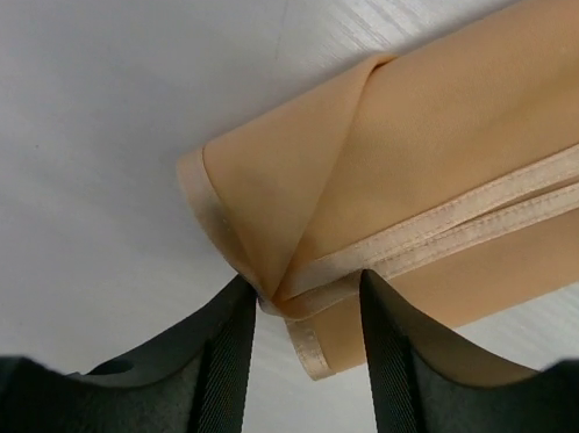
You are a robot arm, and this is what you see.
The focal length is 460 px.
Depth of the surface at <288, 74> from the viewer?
13.7 centimetres
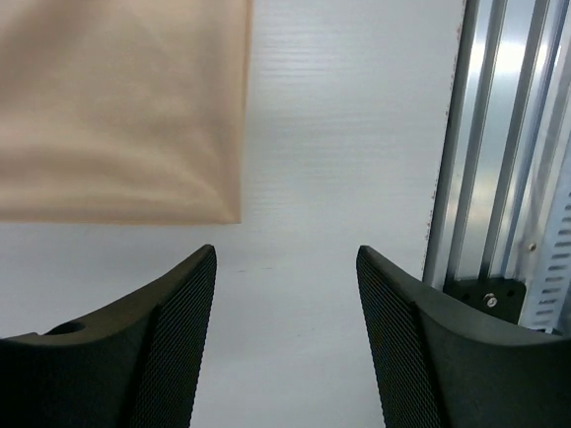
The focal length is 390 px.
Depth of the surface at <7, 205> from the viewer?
23.9 centimetres
